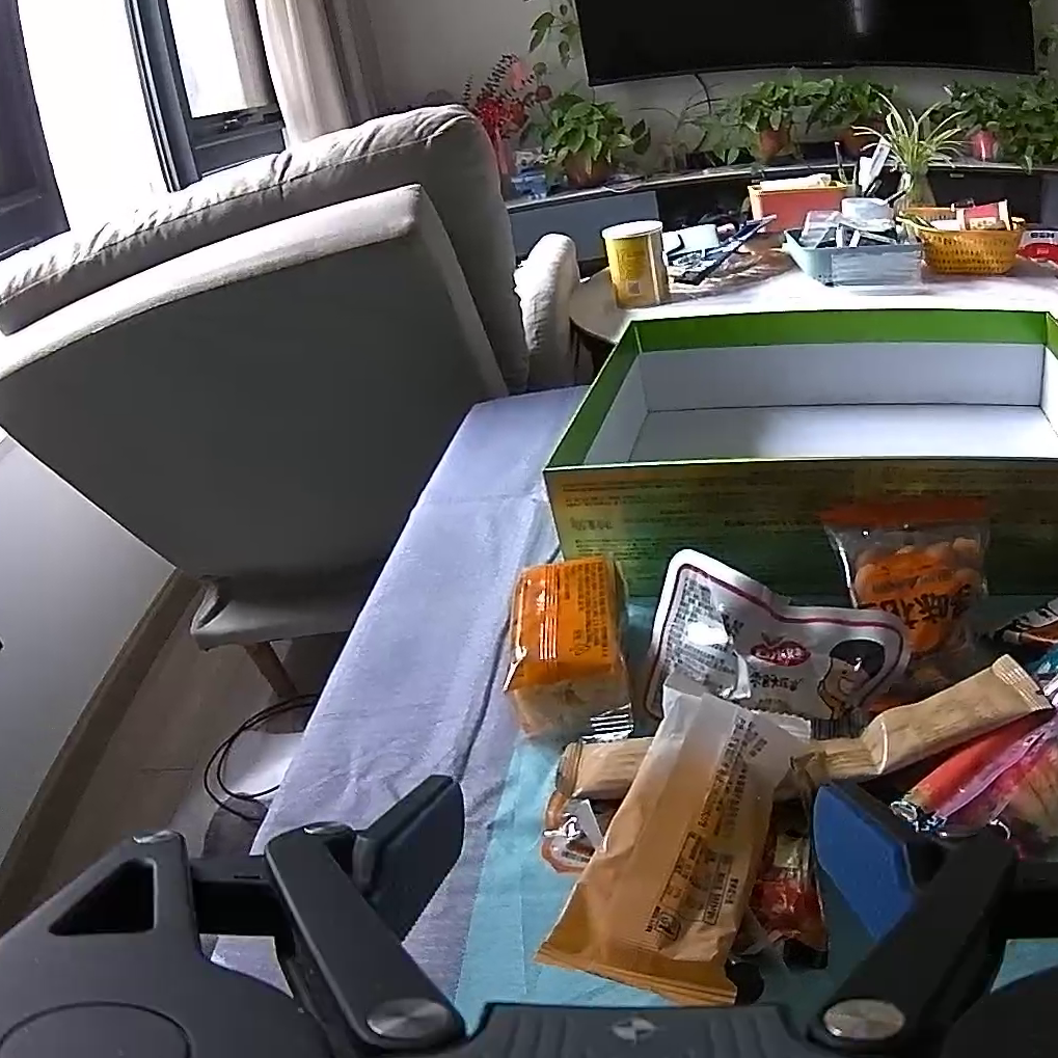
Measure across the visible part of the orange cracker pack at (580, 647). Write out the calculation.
Actual size: about 4.2 cm
Edges: (512, 652), (622, 645)
Size in the image = sqrt((622 - 512)^2 + (652 - 645)^2) = 110 px
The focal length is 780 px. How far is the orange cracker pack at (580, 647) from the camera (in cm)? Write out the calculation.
Depth = focal length * actual size / size in the image = 780 * 4.2 / 110 = 29.8 cm
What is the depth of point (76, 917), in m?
0.068
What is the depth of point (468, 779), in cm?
28.9
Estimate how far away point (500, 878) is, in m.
0.250
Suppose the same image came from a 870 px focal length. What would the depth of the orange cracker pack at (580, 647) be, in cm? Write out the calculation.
Depth = focal length * actual size / size in the image = 870 * 4.2 / 110 = 33.2 cm
